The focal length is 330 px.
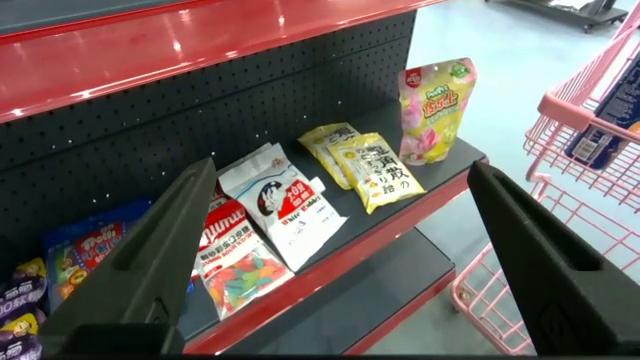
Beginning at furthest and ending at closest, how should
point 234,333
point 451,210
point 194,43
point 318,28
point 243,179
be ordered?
point 451,210 → point 243,179 → point 234,333 → point 318,28 → point 194,43

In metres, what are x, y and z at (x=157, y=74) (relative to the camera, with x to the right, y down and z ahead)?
(-0.100, -0.071, 0.201)

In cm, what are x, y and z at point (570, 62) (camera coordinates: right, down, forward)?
(156.9, -79.6, 202.2)

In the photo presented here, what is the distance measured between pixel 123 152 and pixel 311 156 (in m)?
0.349

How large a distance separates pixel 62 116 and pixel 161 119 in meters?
0.131

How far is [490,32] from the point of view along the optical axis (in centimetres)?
227.4

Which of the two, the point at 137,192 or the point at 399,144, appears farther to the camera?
the point at 399,144

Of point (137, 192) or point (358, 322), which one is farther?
point (358, 322)

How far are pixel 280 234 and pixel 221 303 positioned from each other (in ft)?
0.442

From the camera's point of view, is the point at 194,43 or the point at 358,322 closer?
the point at 194,43

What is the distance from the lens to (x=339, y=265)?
558mm

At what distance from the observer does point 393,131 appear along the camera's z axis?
29.89 inches

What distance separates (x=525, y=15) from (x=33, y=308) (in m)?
3.165

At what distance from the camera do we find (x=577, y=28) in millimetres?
2323

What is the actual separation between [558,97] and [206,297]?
64.0cm

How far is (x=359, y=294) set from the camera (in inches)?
34.69

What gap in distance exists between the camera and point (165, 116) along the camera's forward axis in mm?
542

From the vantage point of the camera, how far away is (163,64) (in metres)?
0.201

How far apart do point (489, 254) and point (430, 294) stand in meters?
0.281

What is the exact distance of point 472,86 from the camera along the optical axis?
2.083ft

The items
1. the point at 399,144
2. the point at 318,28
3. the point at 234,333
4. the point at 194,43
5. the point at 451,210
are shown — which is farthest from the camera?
the point at 451,210

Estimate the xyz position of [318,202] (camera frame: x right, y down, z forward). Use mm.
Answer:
(-1, 24, 578)

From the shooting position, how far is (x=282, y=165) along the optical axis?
2.031 feet
